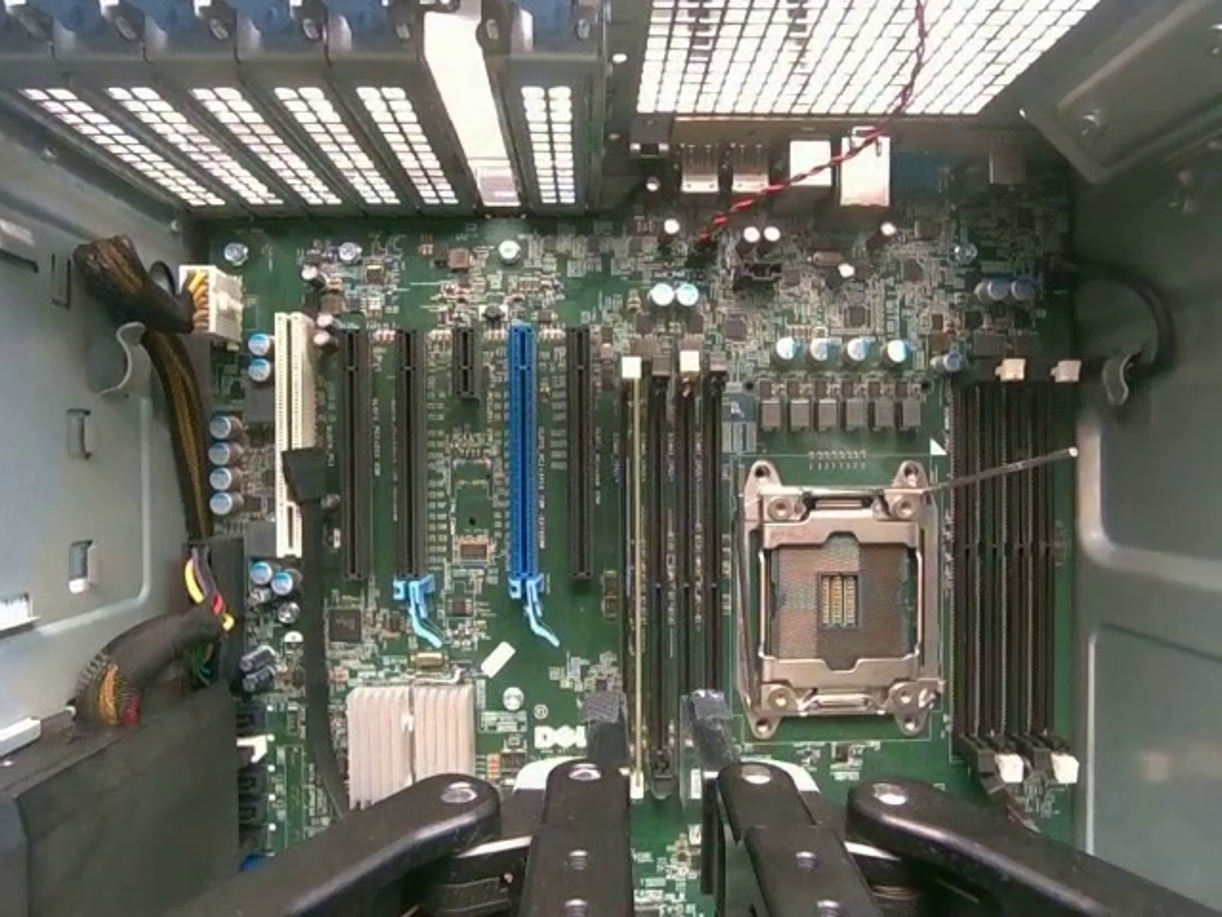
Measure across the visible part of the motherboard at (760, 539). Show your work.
Physical size ≈ 30.8 cm
Opposite edges: (251, 587), (1072, 510)
Size in the image = √((1072 − 251)² + (587 − 510)²) = 825 px
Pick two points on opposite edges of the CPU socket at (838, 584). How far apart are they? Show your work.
Physical size ≈ 8.4 cm
Opposite edges: (837, 489), (840, 716)
Size in the image = √((840 − 837)² + (716 − 489)²) = 227 px
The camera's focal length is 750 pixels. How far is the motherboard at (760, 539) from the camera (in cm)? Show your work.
Distance from the camera = focal length × physical size / size in the image = 750 × 30.8 / 825 = 28.0 cm
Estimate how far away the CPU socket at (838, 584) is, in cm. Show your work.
Distance from the camera = focal length × physical size / size in the image = 750 × 8.4 / 227 = 27.8 cm
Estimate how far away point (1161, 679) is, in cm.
24.5
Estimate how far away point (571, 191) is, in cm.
25.5
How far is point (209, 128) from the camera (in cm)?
20.3
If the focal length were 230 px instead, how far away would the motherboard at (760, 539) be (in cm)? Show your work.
Distance from the camera = focal length × physical size / size in the image = 230 × 30.8 / 825 = 8.6 cm
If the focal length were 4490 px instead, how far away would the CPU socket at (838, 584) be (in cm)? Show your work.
Distance from the camera = focal length × physical size / size in the image = 4490 × 8.4 / 227 = 166.1 cm
